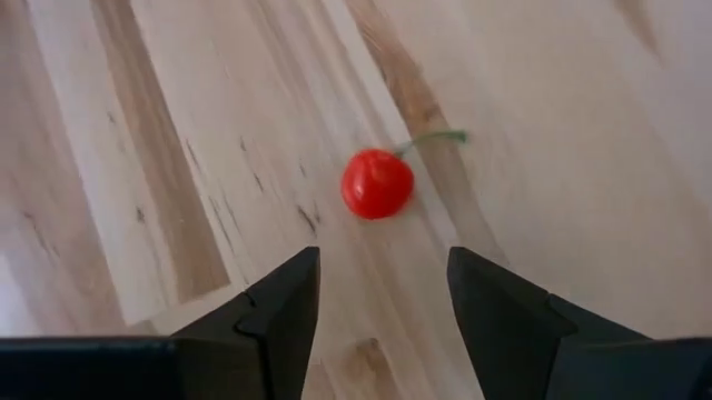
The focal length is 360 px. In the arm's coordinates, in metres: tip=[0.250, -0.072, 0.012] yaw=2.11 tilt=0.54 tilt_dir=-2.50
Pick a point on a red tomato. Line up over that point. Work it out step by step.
Red tomato: at (376, 181)
Going straight down, the gripper lands at: (390, 267)
Offset right in the image ≈ -0.004 m
Offset up in the image ≈ 0.029 m
Image right, in the arm's axes = (cos(yaw), sin(yaw)) = (cos(2.11), sin(2.11)) = (-0.513, 0.858)
Image up, in the arm's axes = (-sin(yaw), cos(yaw)) = (-0.858, -0.513)
Move = offset right × image right + offset up × image up = -0.004 × (-0.513, 0.858) + 0.029 × (-0.858, -0.513) = (-0.023, -0.018) m
Target = tip + move = (0.250, -0.072) + (-0.023, -0.018) = (0.227, -0.090) m
Distance to move = √((-0.023)² + (-0.018)²) = 0.029 m
Lined up to begin with (within 0.02 m)? 0.029 ≥ 0.02, so no
